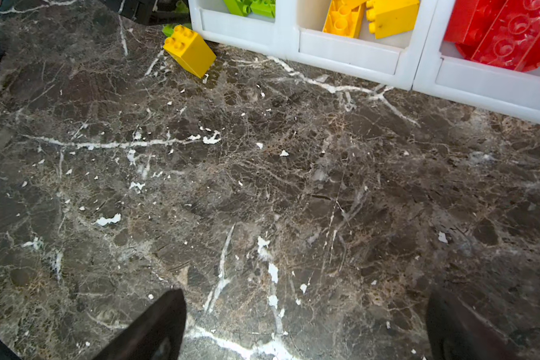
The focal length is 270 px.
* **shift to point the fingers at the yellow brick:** Left: 11.8cm, then up: 4.7cm.
